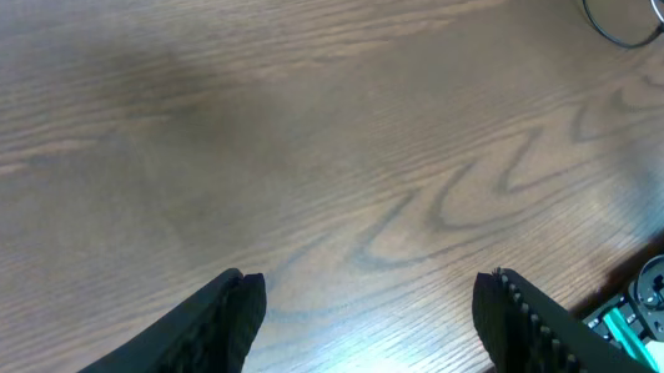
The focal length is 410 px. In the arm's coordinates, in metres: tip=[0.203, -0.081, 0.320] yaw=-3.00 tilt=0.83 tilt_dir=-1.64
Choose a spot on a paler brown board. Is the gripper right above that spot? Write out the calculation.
Paler brown board: at (306, 105)
Where the gripper would land: (294, 296)
Offset right in the picture ≈ -0.001 m
Offset up in the picture ≈ 0.206 m
Picture right, in the arm's axes = (cos(yaw), sin(yaw)) = (cos(-3.00), sin(-3.00)) = (-0.990, -0.141)
Picture up, in the arm's axes = (-sin(yaw), cos(yaw)) = (0.141, -0.990)
Move = offset right × picture right + offset up × picture up = -0.001 × (-0.990, -0.141) + 0.206 × (0.141, -0.990) = (0.030, -0.204) m
Goal = tip + move = (0.203, -0.081) + (0.030, -0.204) = (0.233, -0.285) m
Distance to move = √(0.030² + (-0.204)²) = 0.206 m
Lined up (within 0.02 m)? 0.206 ≥ 0.02, so no
